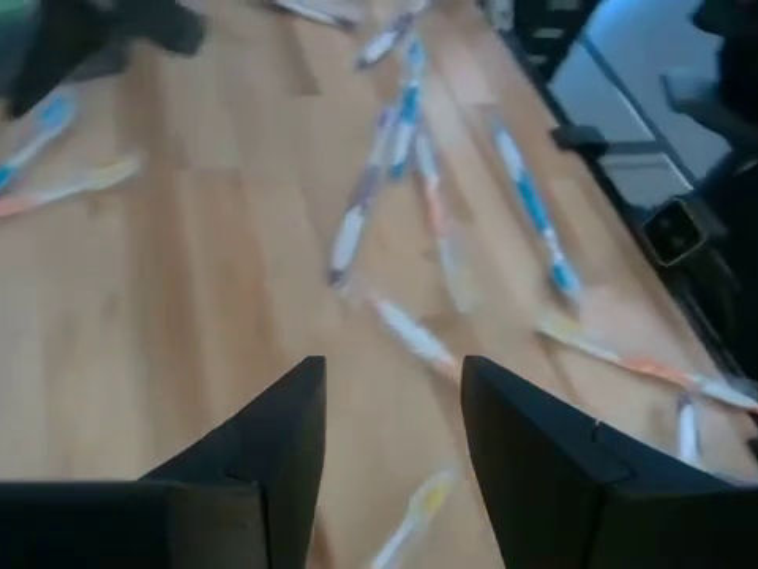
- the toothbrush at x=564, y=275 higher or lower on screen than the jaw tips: higher
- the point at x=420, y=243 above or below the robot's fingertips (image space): above
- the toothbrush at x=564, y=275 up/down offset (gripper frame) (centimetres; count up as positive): -6.6
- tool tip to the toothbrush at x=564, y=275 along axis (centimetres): 26.7
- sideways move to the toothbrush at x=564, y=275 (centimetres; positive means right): 14.6
